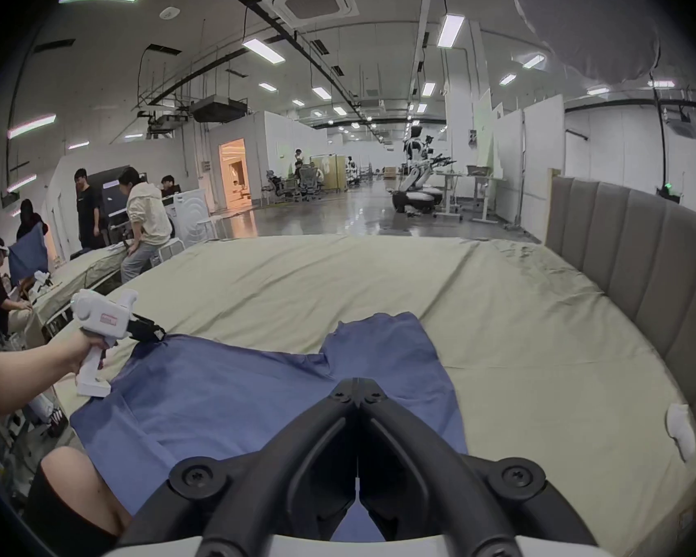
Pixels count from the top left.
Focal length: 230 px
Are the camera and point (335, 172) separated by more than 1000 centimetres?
no
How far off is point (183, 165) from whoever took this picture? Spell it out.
six hundred one centimetres
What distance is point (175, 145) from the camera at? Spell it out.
five hundred fifty-three centimetres
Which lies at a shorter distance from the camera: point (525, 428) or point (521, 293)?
point (525, 428)
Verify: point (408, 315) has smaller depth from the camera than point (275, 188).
yes
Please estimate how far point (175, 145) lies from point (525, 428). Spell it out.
nine hundred twenty-six centimetres
